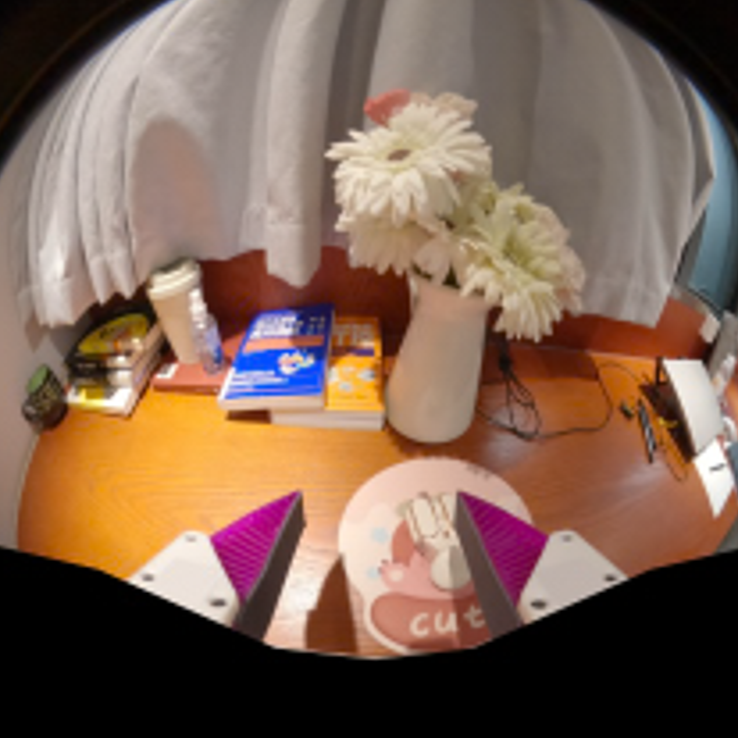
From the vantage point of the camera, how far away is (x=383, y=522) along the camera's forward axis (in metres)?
0.312

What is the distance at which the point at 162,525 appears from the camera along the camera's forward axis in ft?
0.904

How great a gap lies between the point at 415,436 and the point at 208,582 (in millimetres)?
340

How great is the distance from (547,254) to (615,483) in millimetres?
380

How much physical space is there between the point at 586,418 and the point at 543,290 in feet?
1.217

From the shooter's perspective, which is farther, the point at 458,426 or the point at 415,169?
the point at 458,426

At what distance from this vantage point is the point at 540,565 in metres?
0.076

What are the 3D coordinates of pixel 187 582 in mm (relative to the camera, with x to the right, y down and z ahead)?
(-56, 65, 65)

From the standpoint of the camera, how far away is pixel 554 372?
52.2cm

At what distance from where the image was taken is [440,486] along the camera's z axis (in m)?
0.347

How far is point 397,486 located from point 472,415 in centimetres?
14.8

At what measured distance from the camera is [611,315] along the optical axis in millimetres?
370

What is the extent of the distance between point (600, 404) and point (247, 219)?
679 mm

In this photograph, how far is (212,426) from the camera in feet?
1.303

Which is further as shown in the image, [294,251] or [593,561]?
[294,251]

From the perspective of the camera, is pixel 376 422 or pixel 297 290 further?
pixel 297 290

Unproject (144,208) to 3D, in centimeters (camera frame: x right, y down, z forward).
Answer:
(-27.9, -20.1, 26.6)

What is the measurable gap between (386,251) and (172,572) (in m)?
0.251

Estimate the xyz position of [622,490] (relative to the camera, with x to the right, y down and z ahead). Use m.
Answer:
(0.387, 0.183, 0.326)

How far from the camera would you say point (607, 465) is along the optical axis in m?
0.364

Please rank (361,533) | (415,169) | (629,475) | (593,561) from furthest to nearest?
(629,475) > (361,533) > (415,169) > (593,561)

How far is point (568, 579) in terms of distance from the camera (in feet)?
0.206

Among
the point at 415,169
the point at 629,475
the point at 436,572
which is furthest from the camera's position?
the point at 629,475
